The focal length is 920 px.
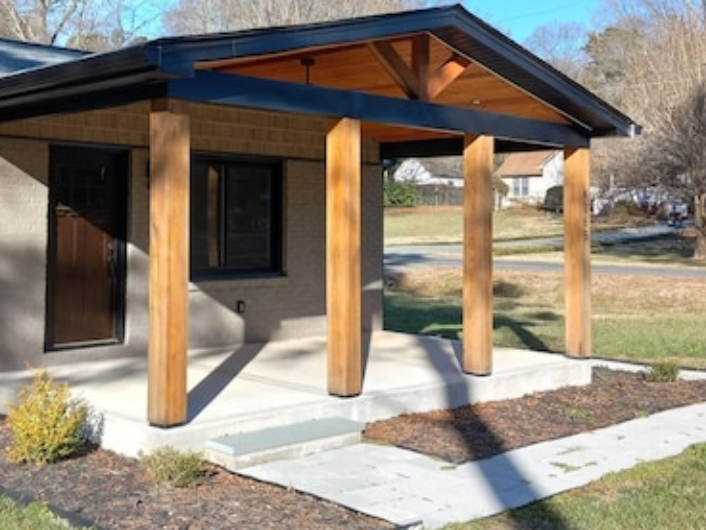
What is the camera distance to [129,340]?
9.13 meters

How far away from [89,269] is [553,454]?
15.2 feet

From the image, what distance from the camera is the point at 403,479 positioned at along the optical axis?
20.0 ft

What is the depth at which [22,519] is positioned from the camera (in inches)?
189

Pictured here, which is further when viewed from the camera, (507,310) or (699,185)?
(699,185)

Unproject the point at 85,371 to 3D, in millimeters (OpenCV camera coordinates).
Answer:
(-2439, 972, 8264)

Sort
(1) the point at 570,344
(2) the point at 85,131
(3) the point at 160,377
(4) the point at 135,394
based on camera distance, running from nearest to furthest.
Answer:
(3) the point at 160,377
(4) the point at 135,394
(2) the point at 85,131
(1) the point at 570,344

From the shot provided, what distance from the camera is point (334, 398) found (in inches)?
292

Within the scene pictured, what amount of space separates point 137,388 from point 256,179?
3.91 m

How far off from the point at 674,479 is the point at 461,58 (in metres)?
4.13

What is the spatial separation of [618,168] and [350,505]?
25787mm

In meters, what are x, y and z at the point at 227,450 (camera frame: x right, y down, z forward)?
(-0.84, 1.23, 6.16)

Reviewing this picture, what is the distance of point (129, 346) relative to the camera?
9.13 m

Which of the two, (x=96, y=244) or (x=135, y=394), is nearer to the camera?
(x=135, y=394)

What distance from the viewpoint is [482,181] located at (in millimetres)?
9038

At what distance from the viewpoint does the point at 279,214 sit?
1103cm

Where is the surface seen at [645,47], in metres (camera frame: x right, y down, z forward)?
(8.52, -6.40, 27.54)

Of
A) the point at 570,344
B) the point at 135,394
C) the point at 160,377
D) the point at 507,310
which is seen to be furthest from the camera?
the point at 507,310

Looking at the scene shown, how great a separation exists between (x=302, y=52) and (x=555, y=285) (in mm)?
15371

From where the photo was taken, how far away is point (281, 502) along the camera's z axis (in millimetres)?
5496

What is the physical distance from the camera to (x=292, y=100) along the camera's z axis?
686 cm

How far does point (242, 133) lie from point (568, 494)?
19.2 ft
